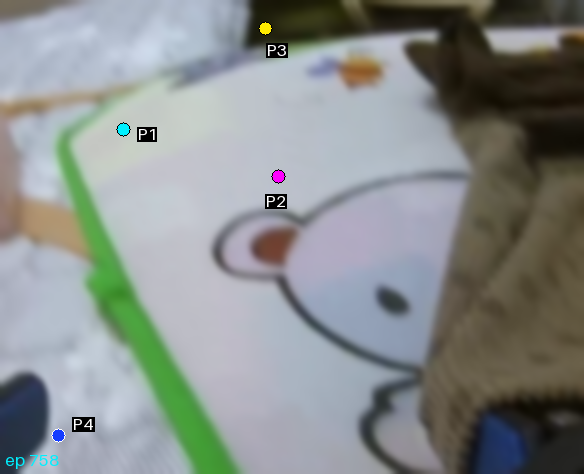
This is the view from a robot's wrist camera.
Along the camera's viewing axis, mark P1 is 0.511 m out.
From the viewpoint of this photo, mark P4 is 0.241 m away.
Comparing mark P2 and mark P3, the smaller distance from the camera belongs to mark P2.
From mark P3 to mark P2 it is 1.385 m.
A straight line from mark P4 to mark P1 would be 0.323 m long.
